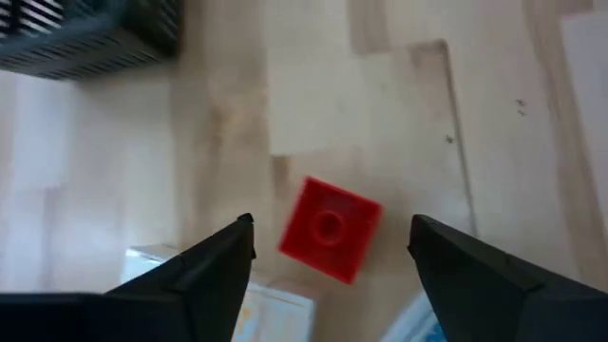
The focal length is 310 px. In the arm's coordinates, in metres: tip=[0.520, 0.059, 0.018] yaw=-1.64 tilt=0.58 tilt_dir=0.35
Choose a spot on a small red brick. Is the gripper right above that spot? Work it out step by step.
Small red brick: at (330, 228)
Spot straight below the gripper: (340, 227)
Gap right in the picture ≈ -0.004 m
Gap up in the picture ≈ 0.000 m
Picture right, in the arm's axes = (cos(yaw), sin(yaw)) = (cos(-1.64), sin(-1.64)) = (-0.069, -0.998)
Picture up, in the arm's axes = (-sin(yaw), cos(yaw)) = (0.998, -0.069)
Move = gap right * picture right + gap up * picture up = -0.004 * (-0.069, -0.998) + 0.000 * (0.998, -0.069) = (0.000, 0.004) m
Target = tip + move = (0.520, 0.059) + (0.000, 0.004) = (0.520, 0.063) m
Distance to move = sqrt(0.000^2 + 0.004^2) = 0.004 m
Lined up (within 0.02 m)? 0.004 < 0.02, so yes
